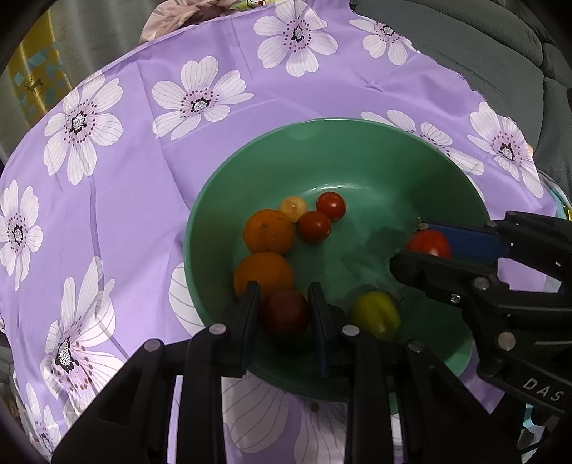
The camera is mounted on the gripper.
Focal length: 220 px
- Between the dark red tomato @ [330, 203] and the purple flowered cloth @ [209, 99], which is at greater depth?
= purple flowered cloth
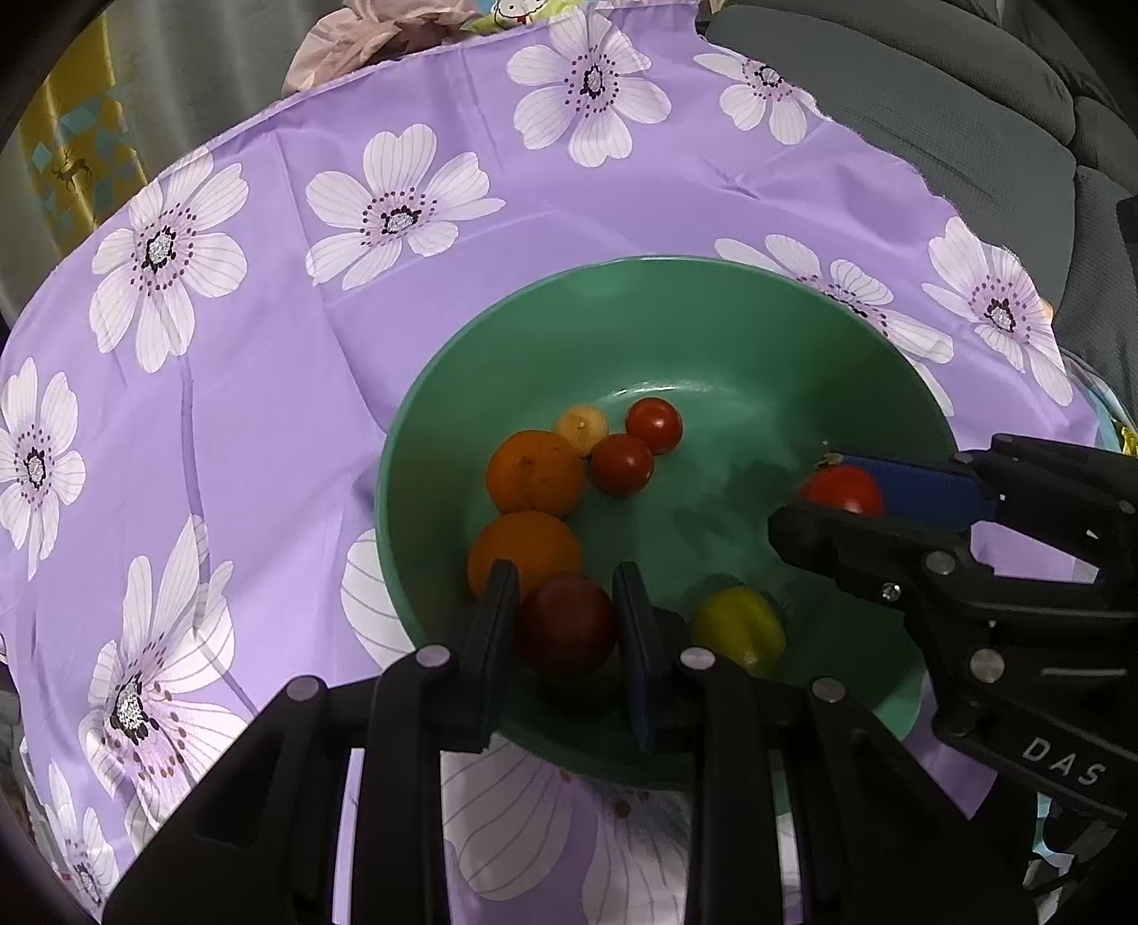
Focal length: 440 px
- Between the purple flowered cloth @ [207, 377] and the dark red tomato @ [649, 419], which is at greater depth?
= purple flowered cloth
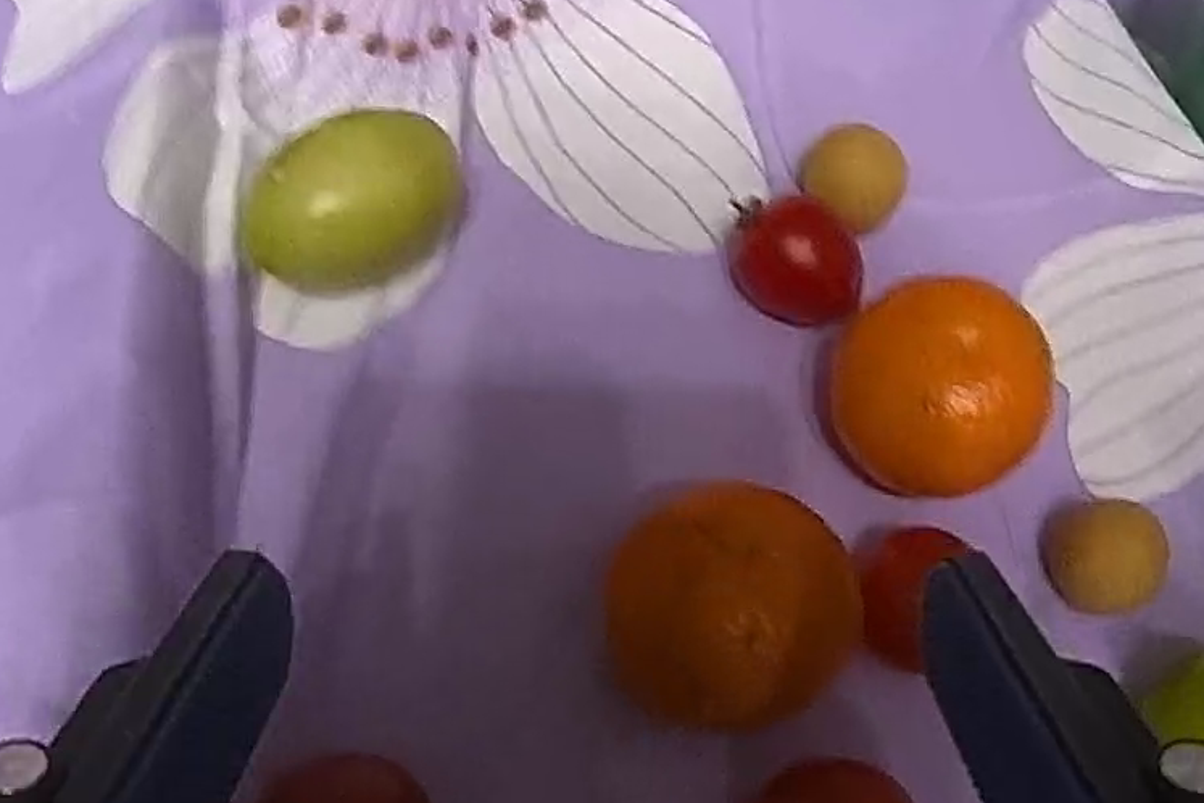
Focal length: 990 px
- Between the orange @ [943, 378] and the small yellow fruit @ [855, 166], which is at greater depth?
= small yellow fruit
